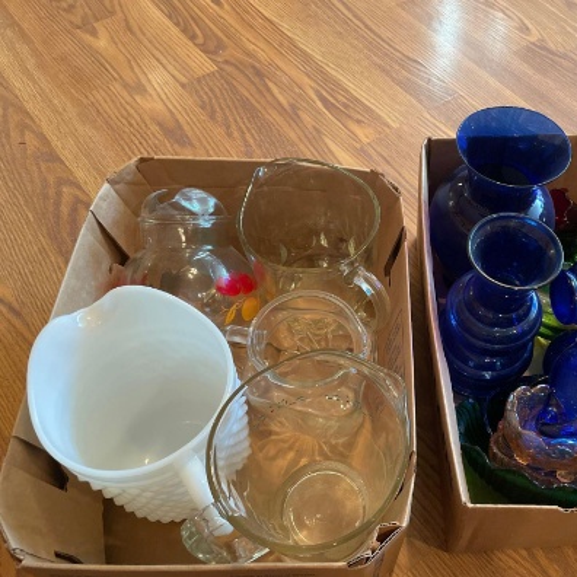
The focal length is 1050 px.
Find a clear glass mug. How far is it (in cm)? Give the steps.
Position in the image: (303, 461)
Edges: (207, 560), (391, 373)
Size in the image = √((391 − 207)² + (560 − 373)²) = 262 px
Physical size ≈ 21.8 cm
Depth = focal length × physical size ÷ size in the image = 1050 × 21.8 ÷ 262 = 87.4 cm
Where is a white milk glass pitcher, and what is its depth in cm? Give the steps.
Position in the image: (133, 397)
Edges: (107, 295), (162, 519)
Size in the image = √((162 − 107)² + (519 − 295)²) = 231 px
Physical size ≈ 19.4 cm
Depth = focal length × physical size ÷ size in the image = 1050 × 19.4 ÷ 231 = 88.2 cm
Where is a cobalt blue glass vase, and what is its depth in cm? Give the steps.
Position in the image: (497, 302)
Edges: (468, 395), (525, 216)
Size in the image = √((525 − 468)² + (395 − 216)²) = 188 px
Physical size ≈ 16.9 cm
Depth = focal length × physical size ÷ size in the image = 1050 × 16.9 ÷ 188 = 94.4 cm
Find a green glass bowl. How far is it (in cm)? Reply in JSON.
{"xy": [519, 483], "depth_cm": 89.2}
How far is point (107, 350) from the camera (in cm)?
88.9
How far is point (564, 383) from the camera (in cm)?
93.7
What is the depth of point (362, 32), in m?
1.327
